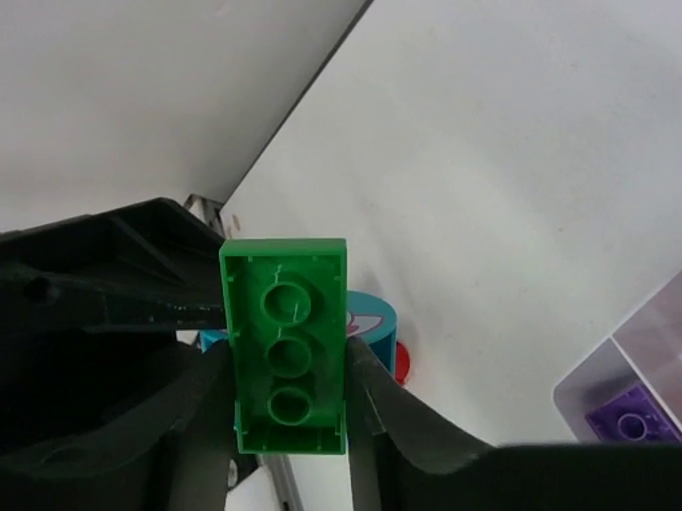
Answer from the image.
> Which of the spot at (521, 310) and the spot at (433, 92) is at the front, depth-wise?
the spot at (521, 310)
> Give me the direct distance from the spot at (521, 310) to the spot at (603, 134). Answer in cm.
approx. 12.4cm
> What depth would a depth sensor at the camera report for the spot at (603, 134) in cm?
approx. 34.8cm
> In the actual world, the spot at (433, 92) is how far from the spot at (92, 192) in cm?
approx. 48.7cm
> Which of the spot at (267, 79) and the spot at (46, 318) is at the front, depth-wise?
the spot at (46, 318)
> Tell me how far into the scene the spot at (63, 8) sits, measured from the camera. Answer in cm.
approx. 53.0cm
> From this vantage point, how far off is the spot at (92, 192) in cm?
approx. 70.7cm
